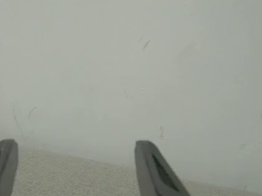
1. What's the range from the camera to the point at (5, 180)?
8 cm
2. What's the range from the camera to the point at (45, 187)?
31 cm
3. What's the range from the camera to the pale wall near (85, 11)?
42 cm
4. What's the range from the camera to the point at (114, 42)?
43 cm
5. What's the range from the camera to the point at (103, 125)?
49 cm
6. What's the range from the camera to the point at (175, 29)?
40 cm
